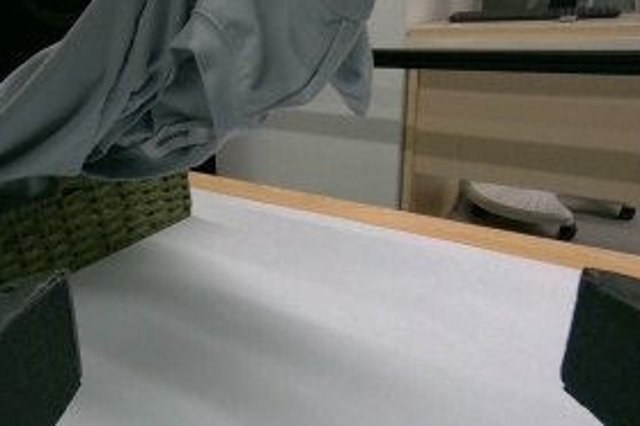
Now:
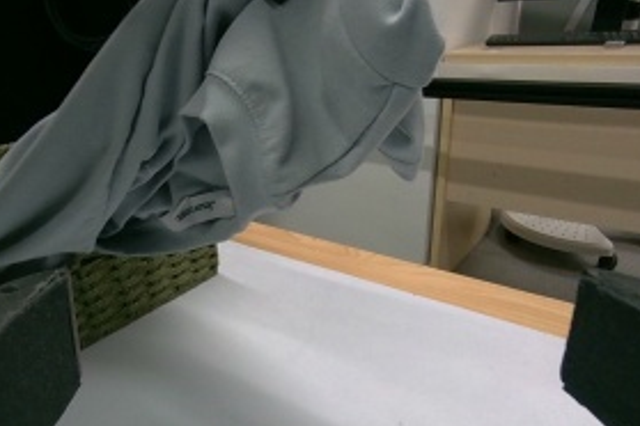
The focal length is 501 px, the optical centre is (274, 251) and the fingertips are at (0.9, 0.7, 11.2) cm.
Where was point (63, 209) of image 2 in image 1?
[56, 132]
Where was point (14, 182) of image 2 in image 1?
[17, 104]
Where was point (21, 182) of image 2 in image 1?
[23, 104]
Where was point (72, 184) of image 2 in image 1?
[69, 108]
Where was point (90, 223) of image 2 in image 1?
[80, 146]
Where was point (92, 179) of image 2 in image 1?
[88, 105]
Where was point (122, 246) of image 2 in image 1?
[105, 171]
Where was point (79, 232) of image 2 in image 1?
[69, 154]
